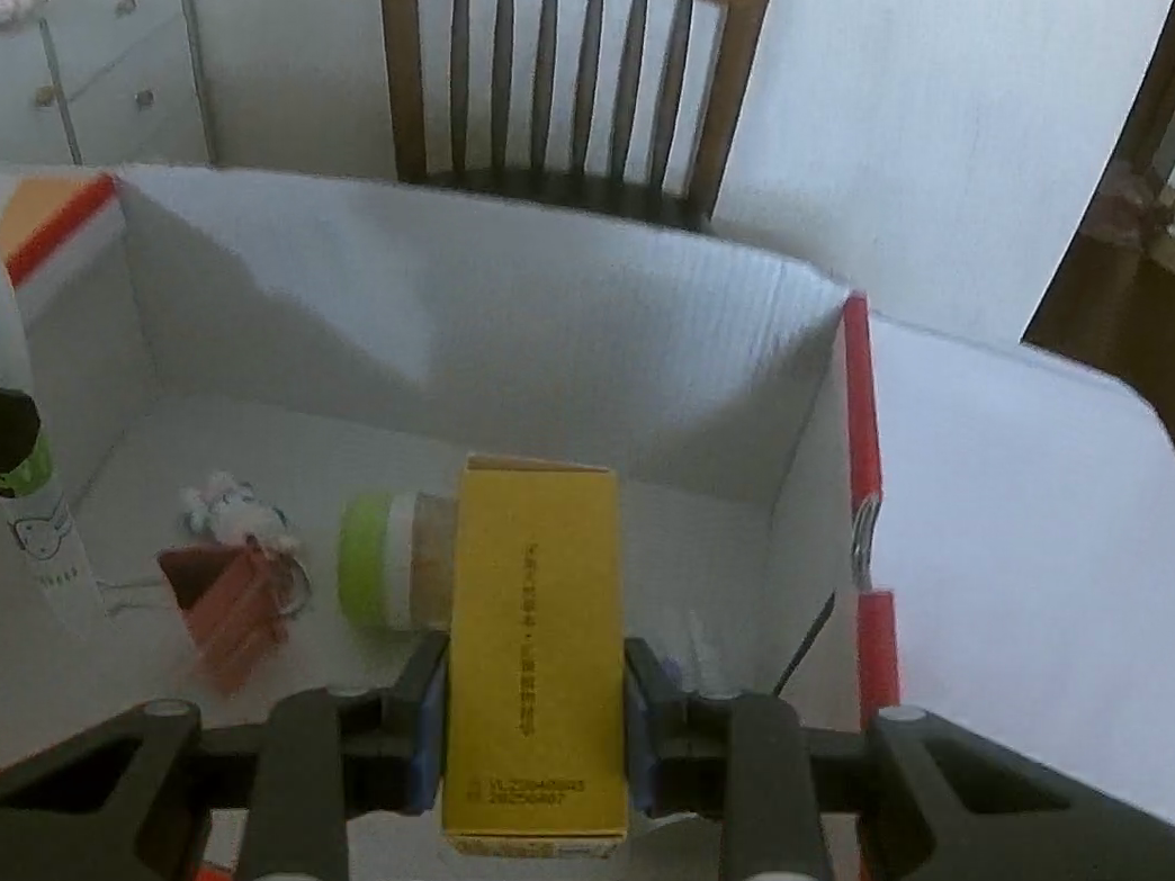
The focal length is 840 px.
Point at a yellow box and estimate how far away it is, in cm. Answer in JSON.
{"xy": [536, 661], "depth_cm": 12.8}
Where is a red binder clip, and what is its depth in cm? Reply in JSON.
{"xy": [230, 604], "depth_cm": 23.9}
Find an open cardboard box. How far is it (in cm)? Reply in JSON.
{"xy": [444, 323], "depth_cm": 30.2}
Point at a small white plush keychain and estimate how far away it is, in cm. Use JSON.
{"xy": [230, 511], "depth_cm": 28.7}
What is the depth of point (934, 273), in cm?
111.9
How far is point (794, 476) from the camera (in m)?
0.297
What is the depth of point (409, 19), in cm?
89.3
